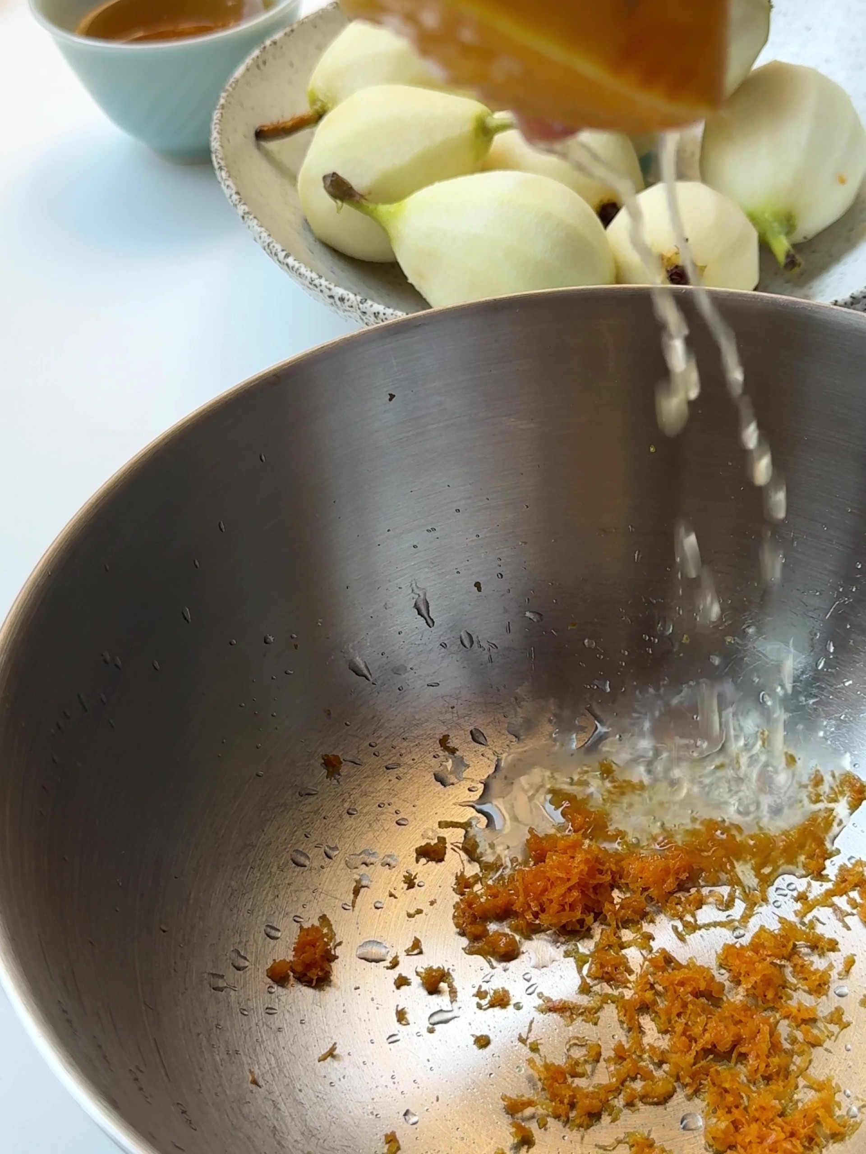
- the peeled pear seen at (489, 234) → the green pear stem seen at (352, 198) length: 5.8 cm.
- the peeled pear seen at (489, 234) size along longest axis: 8.6 cm.
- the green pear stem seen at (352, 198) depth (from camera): 52.1 cm.
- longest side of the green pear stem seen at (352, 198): 2.4 cm.
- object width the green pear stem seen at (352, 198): 0.5 cm.
